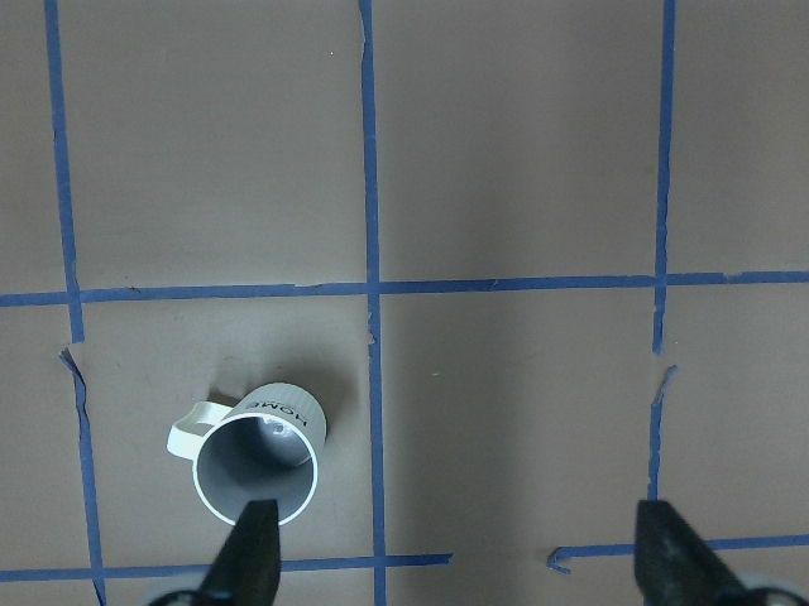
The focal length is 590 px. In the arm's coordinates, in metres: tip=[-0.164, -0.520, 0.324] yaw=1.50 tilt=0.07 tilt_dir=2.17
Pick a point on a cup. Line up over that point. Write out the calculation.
Cup: at (257, 448)
Going straight down, the gripper lands at: (406, 345)
Gap right in the picture ~ -0.127 m
Gap up in the picture ~ -0.083 m
Picture right, in the arm's axes = (cos(yaw), sin(yaw)) = (cos(1.50), sin(1.50)) = (0.071, 0.997)
Picture up, in the arm's axes = (-sin(yaw), cos(yaw)) = (-0.997, 0.071)
Move = gap right * picture right + gap up * picture up = -0.127 * (0.071, 0.997) + (-0.083) * (-0.997, 0.071) = (0.074, -0.133) m
New position = tip + move = (-0.164, -0.520) + (0.074, -0.133) = (-0.090, -0.653) m
Length of the move = sqrt(0.074**2 + (-0.133)**2) = 0.152 m
Lined up before moving (within 0.02 m)? 0.152 >= 0.02, so no
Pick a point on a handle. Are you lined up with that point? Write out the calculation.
Handle: at (183, 442)
Going straight down, the gripper lands at: (406, 345)
Gap right in the picture ~ -0.162 m
Gap up in the picture ~ -0.054 m
Picture right, in the arm's axes = (cos(yaw), sin(yaw)) = (cos(1.50), sin(1.50)) = (0.071, 0.997)
Picture up, in the arm's axes = (-sin(yaw), cos(yaw)) = (-0.997, 0.071)
Move = gap right * picture right + gap up * picture up = -0.162 * (0.071, 0.997) + (-0.054) * (-0.997, 0.071) = (0.042, -0.165) m
New position = tip + move = (-0.164, -0.520) + (0.042, -0.165) = (-0.122, -0.685) m
Length of the move = sqrt(0.042**2 + (-0.165)**2) = 0.170 m
Lined up (within 0.02 m)? 0.170 >= 0.02, so no
